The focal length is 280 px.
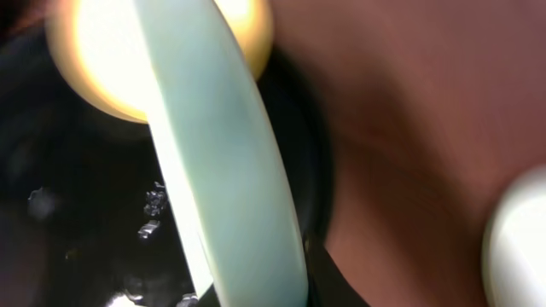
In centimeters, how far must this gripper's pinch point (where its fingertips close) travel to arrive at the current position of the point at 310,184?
17.8

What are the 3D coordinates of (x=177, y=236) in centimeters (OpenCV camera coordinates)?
(-8.4, 7.7, 25.0)

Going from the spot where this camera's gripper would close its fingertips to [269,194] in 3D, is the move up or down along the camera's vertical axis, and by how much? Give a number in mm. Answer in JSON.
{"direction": "up", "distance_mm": 26}

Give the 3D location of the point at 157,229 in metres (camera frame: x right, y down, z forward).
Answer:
(-0.103, 0.070, 0.250)

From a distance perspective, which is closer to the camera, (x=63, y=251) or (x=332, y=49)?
(x=63, y=251)

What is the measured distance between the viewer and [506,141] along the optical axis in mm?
297

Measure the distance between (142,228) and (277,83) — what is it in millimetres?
192

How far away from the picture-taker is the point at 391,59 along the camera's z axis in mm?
310

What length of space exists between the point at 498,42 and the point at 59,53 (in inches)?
19.12

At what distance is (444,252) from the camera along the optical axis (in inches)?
10.52

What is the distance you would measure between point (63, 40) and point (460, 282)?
454mm

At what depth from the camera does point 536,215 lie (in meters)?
0.272

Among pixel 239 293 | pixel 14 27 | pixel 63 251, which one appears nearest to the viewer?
pixel 239 293

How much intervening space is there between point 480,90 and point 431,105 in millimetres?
64

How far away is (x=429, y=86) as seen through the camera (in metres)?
0.306

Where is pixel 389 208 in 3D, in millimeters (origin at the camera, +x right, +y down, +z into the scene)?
(118, 56, 274)

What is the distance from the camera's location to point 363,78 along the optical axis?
0.994 feet

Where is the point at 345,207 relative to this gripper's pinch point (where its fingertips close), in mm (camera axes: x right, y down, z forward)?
(73, 19, 176)

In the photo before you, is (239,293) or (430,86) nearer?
(239,293)

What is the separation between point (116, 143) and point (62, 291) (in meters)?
0.135

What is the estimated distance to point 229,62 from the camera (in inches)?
2.40

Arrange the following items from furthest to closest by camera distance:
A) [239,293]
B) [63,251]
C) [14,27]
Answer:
1. [14,27]
2. [63,251]
3. [239,293]

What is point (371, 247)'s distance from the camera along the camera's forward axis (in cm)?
26.4

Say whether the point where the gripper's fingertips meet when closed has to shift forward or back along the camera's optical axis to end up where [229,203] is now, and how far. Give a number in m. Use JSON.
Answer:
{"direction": "back", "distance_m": 0.039}

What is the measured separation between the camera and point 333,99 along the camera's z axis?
0.969 feet

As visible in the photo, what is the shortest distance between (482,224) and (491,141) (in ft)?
0.296
